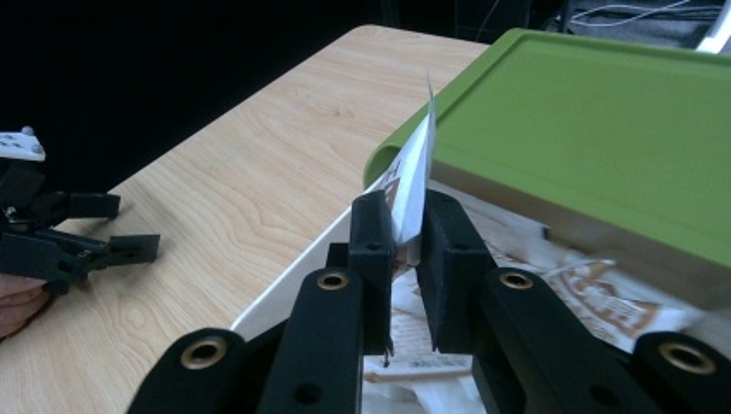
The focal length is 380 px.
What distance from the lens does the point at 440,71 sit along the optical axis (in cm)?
45.3

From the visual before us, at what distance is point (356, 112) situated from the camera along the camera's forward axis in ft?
1.393

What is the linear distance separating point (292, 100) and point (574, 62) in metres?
0.347

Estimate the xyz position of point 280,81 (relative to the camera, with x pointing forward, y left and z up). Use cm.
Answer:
(51.2, 11.6, 17.1)

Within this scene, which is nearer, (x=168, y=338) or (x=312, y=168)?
(x=168, y=338)

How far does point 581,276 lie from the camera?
0.488ft

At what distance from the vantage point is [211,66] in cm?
90.3

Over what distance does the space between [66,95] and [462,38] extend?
1.333 m

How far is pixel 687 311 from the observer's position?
13.0cm

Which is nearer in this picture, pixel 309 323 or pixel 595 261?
pixel 309 323

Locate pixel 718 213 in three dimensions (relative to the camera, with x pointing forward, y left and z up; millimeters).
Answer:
(118, -112, -2)

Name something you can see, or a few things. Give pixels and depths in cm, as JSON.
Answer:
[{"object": "single white packet", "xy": [416, 176], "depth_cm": 10.1}, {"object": "lid", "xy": [595, 121], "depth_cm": 15.9}]

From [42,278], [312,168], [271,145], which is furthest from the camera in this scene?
[271,145]

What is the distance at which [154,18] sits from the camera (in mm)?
770

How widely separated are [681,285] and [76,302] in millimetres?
401

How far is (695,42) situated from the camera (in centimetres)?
140.5

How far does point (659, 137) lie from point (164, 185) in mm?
417

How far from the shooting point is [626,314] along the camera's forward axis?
0.439 feet
